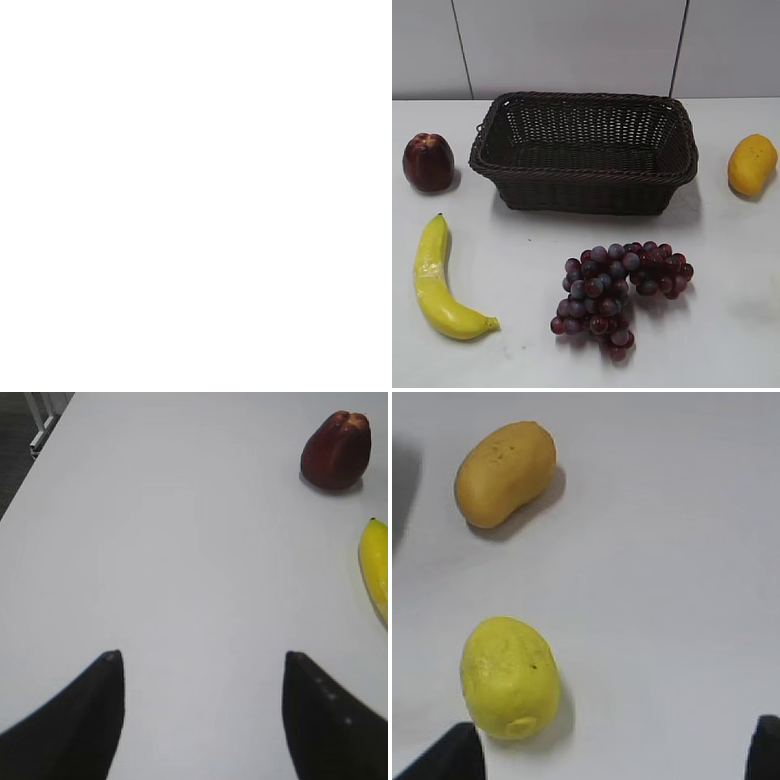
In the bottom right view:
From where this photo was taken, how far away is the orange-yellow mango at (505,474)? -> ~46.3 cm
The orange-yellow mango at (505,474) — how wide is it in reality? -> ~6.4 cm
